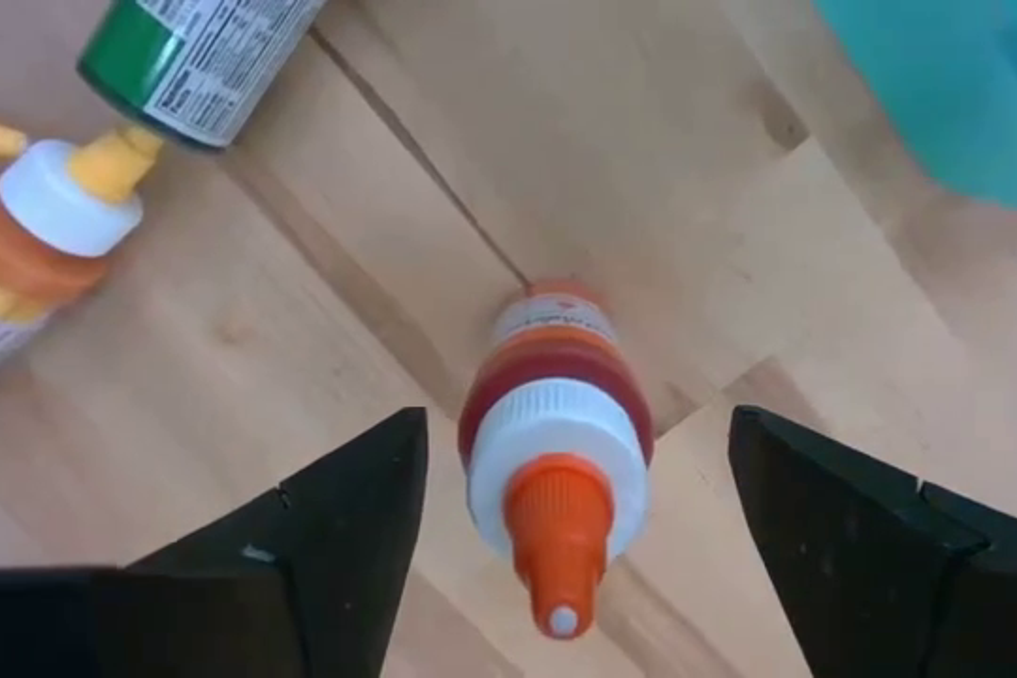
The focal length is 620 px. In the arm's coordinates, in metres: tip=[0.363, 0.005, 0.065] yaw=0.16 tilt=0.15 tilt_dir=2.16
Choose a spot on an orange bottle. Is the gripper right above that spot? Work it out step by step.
Orange bottle: pixel (554, 443)
Where the gripper would land: (598, 443)
Error right in the picture ≈ -0.007 m
Error up in the picture ≈ 0.005 m
Picture right, in the arm's axes = (cos(yaw), sin(yaw)) = (cos(0.16), sin(0.16)) = (0.987, 0.159)
Picture up, in the arm's axes = (-sin(yaw), cos(yaw)) = (-0.159, 0.987)
Move = error right * picture right + error up * picture up = -0.007 * (0.987, 0.159) + 0.005 * (-0.159, 0.987) = (-0.008, 0.004) m
New position = tip + move = (0.363, 0.005) + (-0.008, 0.004) = (0.355, 0.009) m
Length of the move = sqrt((-0.008)^2 + 0.004^2) = 0.009 m
Lined up (within 0.02 m)? 0.009 < 0.02, so yes
